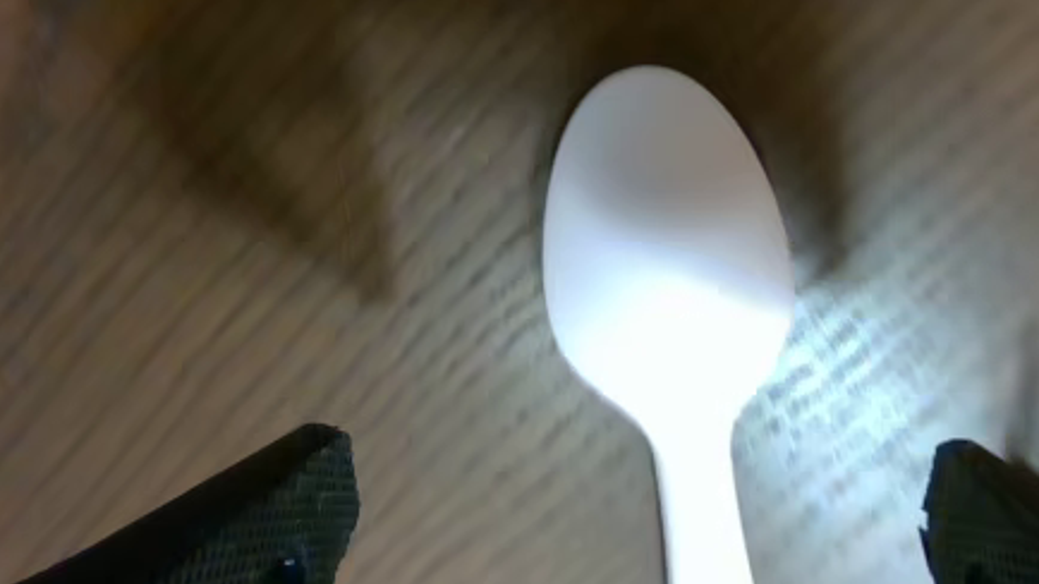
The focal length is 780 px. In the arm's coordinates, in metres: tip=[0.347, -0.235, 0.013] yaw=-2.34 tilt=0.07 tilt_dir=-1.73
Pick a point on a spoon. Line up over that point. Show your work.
Spoon: at (671, 288)
Where the gripper would land: (625, 391)
Gap right in the image ≈ 0.007 m
Gap up in the image ≈ 0.018 m
Image right, in the arm's axes = (cos(yaw), sin(yaw)) = (cos(-2.34), sin(-2.34)) = (-0.696, -0.718)
Image up, in the arm's axes = (-sin(yaw), cos(yaw)) = (0.718, -0.696)
Move = gap right * image right + gap up * image up = 0.007 * (-0.696, -0.718) + 0.018 * (0.718, -0.696) = (0.008, -0.018) m
Goal = tip + move = (0.347, -0.235) + (0.008, -0.018) = (0.355, -0.253) m
Distance to move = sqrt(0.008^2 + (-0.018)^2) = 0.01970 m
Lined up already (within 0.02 m)? 0.01970 < 0.02, so yes
